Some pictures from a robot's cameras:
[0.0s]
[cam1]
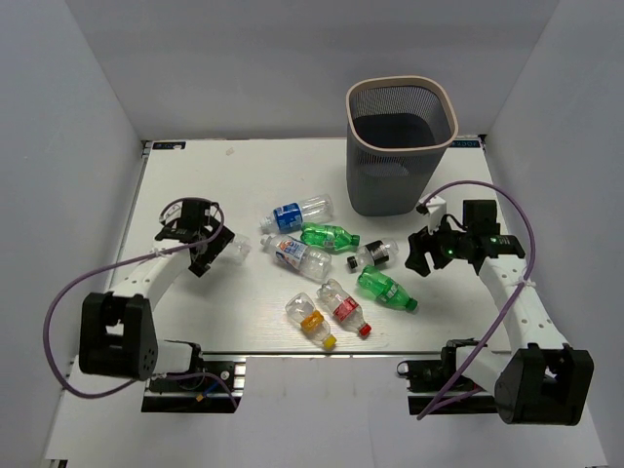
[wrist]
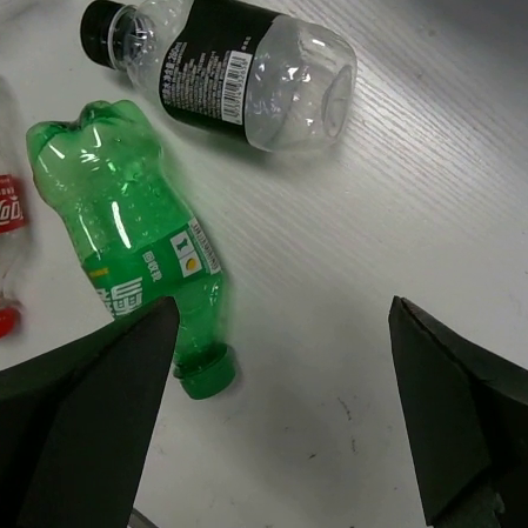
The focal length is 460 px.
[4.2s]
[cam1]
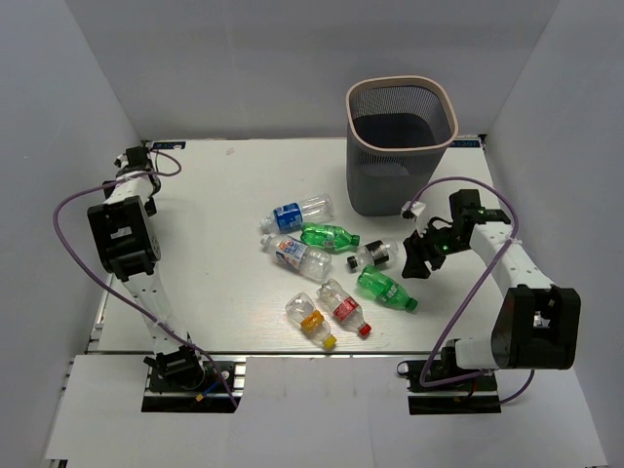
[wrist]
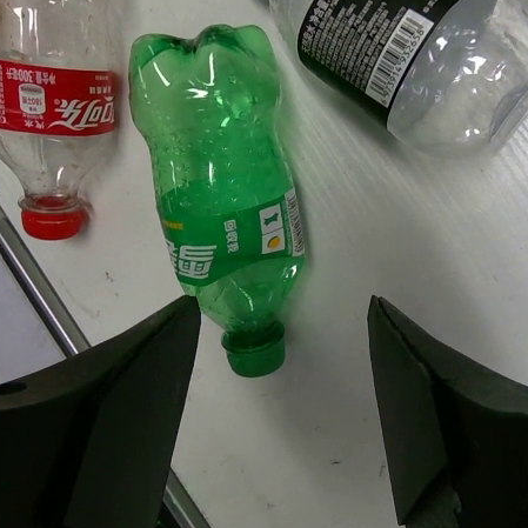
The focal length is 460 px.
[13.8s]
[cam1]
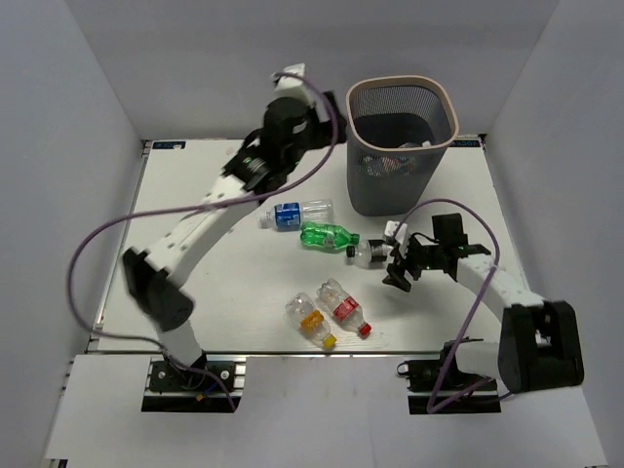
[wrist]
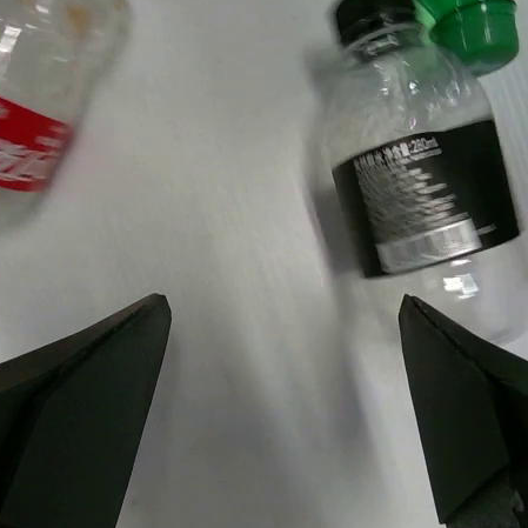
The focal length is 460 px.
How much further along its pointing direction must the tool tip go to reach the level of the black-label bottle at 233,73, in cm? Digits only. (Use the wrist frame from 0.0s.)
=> 10.0
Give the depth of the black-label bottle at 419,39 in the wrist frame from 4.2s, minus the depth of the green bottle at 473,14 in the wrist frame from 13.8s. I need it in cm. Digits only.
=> -2.4
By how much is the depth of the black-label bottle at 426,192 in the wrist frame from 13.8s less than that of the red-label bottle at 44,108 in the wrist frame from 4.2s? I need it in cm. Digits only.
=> 6.5
